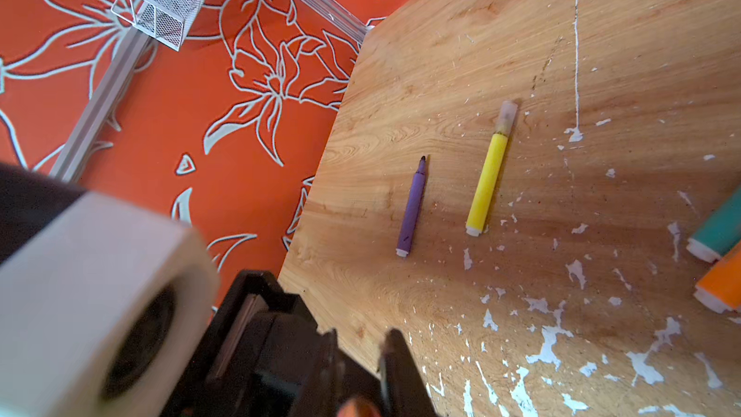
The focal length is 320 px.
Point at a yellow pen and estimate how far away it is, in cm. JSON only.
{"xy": [508, 109], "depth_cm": 32.5}
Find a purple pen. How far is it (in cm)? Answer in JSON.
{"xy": [417, 185], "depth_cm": 39.8}
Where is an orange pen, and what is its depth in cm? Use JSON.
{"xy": [727, 277], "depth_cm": 16.0}
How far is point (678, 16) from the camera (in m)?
0.24
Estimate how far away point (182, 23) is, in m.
0.54
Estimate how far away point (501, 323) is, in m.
0.26
